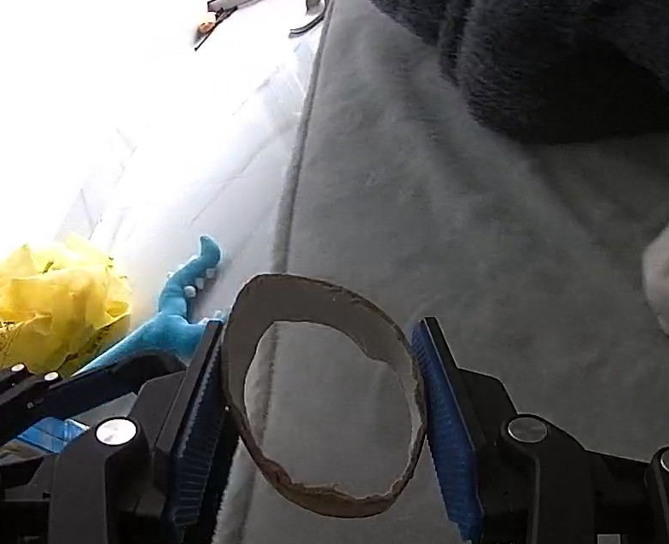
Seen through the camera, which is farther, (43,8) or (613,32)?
(43,8)

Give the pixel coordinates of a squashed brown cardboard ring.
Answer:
(323,393)

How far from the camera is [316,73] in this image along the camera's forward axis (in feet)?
1.503

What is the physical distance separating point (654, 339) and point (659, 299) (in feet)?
0.081

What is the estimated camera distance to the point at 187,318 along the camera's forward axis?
3.109 feet

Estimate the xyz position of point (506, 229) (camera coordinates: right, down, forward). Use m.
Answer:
(0.081, -0.019, 0.238)

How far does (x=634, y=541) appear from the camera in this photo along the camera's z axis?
0.066 metres

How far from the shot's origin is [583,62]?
0.217 metres

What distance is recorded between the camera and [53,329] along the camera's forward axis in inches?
35.40

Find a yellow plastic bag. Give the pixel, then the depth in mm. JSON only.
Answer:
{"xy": [55, 303], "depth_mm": 907}

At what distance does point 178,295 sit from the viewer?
0.949 meters

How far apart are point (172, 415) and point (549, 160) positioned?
0.243m

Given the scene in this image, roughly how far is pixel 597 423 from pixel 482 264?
0.092 m

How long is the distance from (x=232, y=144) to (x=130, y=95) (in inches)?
20.40

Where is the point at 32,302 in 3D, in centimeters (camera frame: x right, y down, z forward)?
(-58.7, 7.8, 90.7)

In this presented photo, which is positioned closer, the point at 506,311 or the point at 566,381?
the point at 566,381

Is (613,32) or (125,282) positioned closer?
(613,32)

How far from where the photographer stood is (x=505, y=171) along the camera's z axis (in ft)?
0.865

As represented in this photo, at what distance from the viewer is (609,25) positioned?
18.8 centimetres
